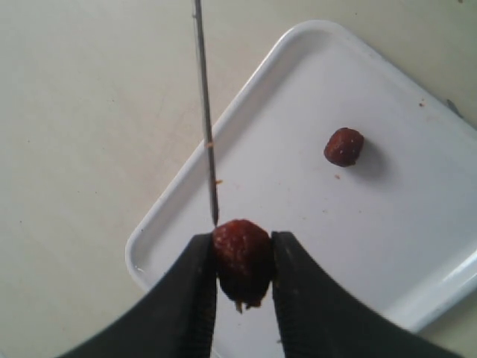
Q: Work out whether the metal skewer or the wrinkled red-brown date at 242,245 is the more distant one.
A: metal skewer
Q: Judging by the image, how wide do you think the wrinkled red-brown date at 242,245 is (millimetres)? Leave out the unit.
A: 17
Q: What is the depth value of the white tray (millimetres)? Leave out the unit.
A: 245
